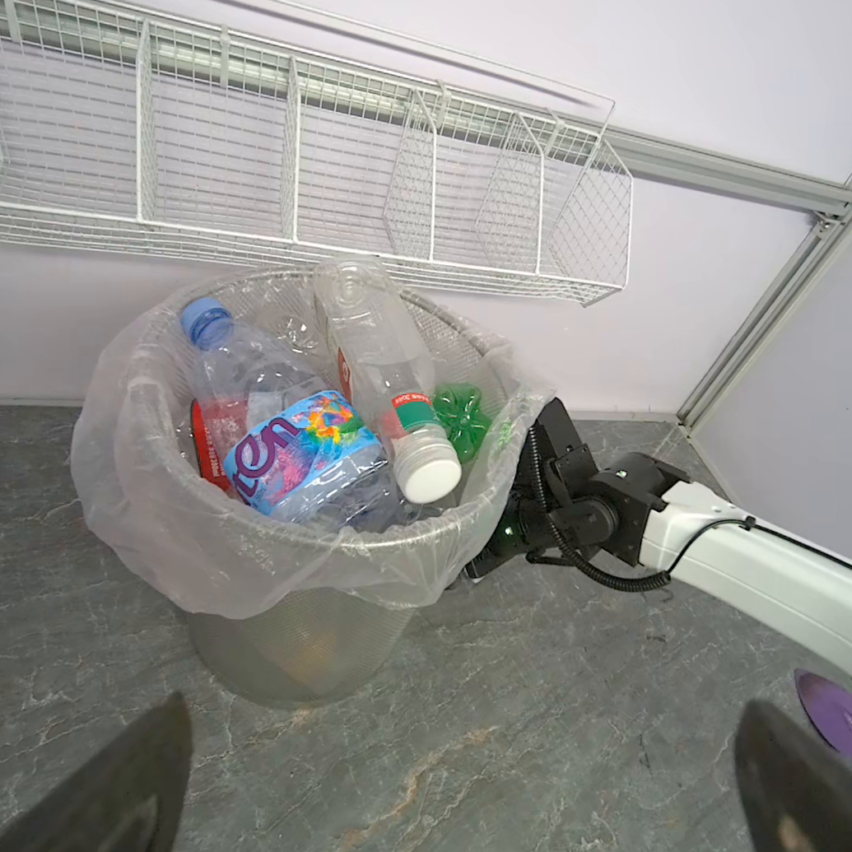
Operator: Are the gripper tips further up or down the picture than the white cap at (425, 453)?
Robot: down
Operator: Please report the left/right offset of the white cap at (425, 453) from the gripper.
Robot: left: 1.0 centimeters
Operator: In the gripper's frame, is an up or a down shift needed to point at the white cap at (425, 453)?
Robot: down
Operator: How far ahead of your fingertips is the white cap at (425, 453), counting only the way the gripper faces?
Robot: approximately 23.3 centimeters
